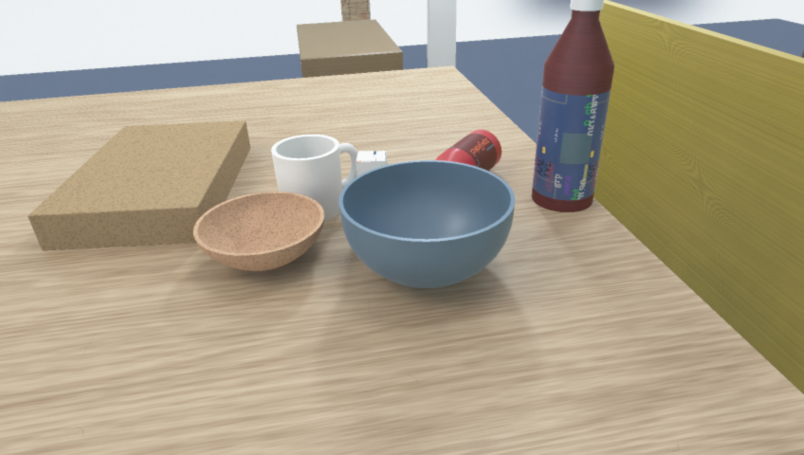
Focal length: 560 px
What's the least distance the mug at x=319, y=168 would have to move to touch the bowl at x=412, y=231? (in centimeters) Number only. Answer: 6
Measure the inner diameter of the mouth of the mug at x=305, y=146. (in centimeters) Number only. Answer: 6
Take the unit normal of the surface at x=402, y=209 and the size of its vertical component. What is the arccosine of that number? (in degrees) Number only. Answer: 57
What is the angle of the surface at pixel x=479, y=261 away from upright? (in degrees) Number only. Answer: 17
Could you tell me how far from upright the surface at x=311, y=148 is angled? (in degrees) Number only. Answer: 1
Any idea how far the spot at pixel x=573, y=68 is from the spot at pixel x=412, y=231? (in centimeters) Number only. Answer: 22
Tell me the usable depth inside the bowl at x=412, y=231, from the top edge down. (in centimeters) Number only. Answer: 7
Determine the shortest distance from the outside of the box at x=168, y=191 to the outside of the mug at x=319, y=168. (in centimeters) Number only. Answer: 7
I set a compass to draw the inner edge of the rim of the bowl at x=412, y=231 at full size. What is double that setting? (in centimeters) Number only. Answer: 15
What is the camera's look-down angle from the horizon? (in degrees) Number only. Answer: 30
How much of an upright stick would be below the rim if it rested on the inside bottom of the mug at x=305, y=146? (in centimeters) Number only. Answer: 7
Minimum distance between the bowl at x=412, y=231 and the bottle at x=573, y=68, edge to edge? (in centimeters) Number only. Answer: 10
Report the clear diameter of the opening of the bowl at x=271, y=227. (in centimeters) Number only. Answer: 11
